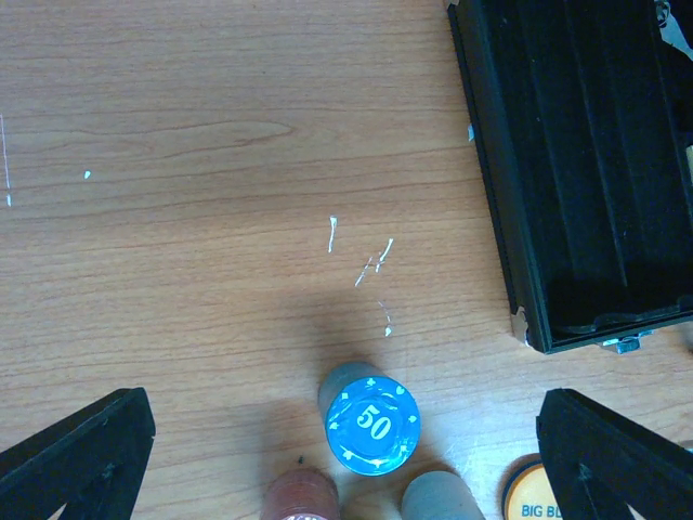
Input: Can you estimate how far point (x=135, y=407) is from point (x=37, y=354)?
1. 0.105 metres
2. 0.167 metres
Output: 2. 0.167 metres
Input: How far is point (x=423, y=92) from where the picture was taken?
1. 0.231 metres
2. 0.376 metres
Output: 1. 0.231 metres
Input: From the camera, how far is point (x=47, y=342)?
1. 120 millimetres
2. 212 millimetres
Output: 2. 212 millimetres
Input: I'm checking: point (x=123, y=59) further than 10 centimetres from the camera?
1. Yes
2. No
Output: 1. Yes
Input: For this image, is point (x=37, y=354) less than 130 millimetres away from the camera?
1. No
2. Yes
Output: 1. No
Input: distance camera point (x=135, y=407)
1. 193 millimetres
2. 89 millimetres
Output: 2. 89 millimetres
